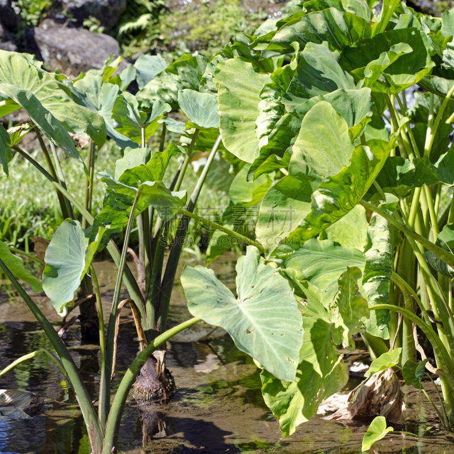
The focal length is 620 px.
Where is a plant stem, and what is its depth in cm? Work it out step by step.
Pixel: (113, 314)
Opposite edges: (103, 407), (137, 193)
Apparent size = √((137 - 103)² + (407 - 193)²) = 217 px
True size ≈ 64.3 cm
Depth = focal length × true size / apparent size = 620 × 64.3 / 217 = 183.7 cm
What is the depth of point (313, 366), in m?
1.816
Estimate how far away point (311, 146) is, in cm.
174.9
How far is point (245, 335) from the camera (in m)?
1.640
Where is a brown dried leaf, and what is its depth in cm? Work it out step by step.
Pixel: (375, 399)
Opposite edges: (325, 418), (401, 391)
Apparent size = √((401 - 325)² + (418 - 391)²) = 81 px
True size ≈ 27.6 cm
Depth = focal length × true size / apparent size = 620 × 27.6 / 81 = 211.3 cm
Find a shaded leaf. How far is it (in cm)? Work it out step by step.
Pixel: (251, 311)
Opposite edges: (185, 266), (298, 353)
Apparent size = √((298 - 185)² + (353 - 266)²) = 143 px
True size ≈ 38.4 cm
Depth = focal length × true size / apparent size = 620 × 38.4 / 143 = 166.5 cm
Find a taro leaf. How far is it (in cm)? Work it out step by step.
Pixel: (315, 357)
Opposite edges: (283, 436), (353, 268)
Apparent size = √((353 - 283)² + (436 - 268)²) = 182 px
True size ≈ 52.8 cm
Depth = focal length × true size / apparent size = 620 × 52.8 / 182 = 179.9 cm
